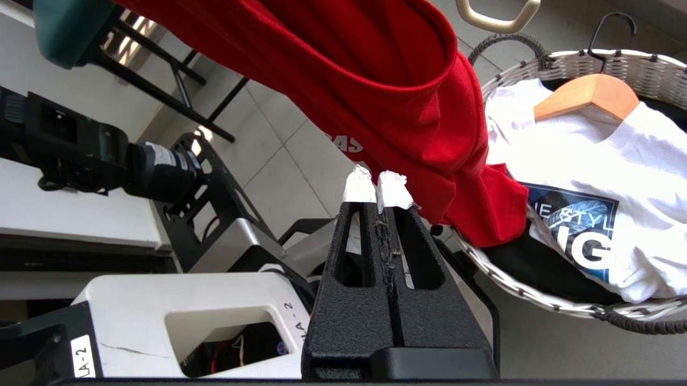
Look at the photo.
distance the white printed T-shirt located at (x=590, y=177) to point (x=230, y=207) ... 50 cm.
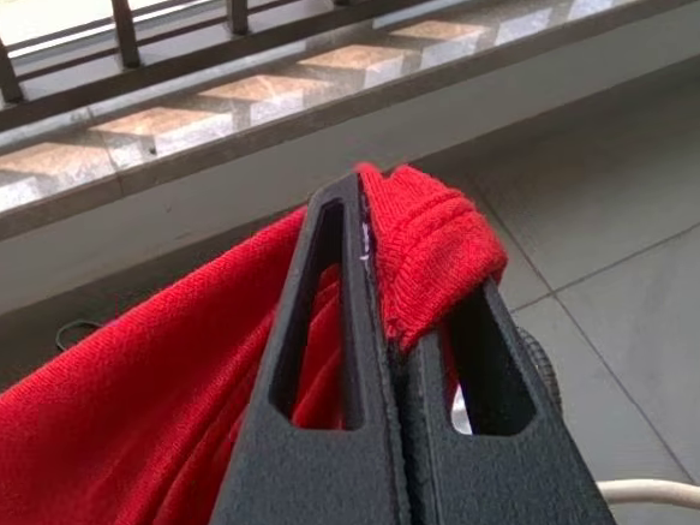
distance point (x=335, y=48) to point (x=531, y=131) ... 40 cm.
